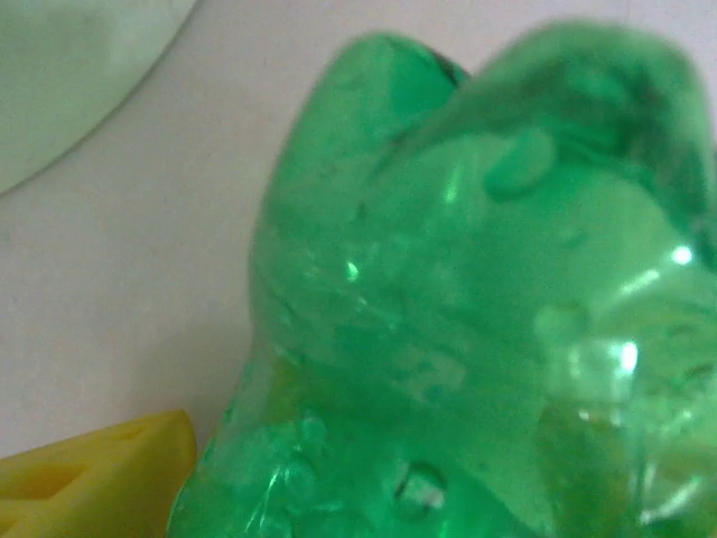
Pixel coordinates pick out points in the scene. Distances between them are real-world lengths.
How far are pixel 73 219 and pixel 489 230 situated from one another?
0.086 metres

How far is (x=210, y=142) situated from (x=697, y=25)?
10.7 centimetres

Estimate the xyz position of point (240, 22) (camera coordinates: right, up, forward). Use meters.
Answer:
(-0.024, 0.050, 0.089)

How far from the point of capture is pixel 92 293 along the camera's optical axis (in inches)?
3.63

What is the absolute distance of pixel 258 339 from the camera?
91mm

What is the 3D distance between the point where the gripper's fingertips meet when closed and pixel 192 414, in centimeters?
3.8

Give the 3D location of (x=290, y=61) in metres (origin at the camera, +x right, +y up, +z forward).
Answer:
(-0.014, 0.043, 0.090)

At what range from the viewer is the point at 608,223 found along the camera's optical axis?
0.304 ft

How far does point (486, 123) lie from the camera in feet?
0.298

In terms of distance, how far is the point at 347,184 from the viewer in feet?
0.285

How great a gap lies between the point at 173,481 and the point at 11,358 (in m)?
0.045

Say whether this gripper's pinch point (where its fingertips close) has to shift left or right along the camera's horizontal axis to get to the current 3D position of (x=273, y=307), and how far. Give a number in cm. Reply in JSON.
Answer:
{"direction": "left", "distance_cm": 1.8}

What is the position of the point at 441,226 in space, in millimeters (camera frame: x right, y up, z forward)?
(17, 8, 88)

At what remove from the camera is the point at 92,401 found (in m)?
0.094

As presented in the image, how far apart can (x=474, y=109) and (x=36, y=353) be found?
0.106 meters

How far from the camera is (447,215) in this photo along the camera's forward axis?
88 millimetres

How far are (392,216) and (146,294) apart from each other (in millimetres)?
54

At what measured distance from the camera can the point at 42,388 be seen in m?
0.093

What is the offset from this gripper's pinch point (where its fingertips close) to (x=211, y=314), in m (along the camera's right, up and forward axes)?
(-0.033, 0.025, 0.000)

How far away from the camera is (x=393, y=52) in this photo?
0.091 meters
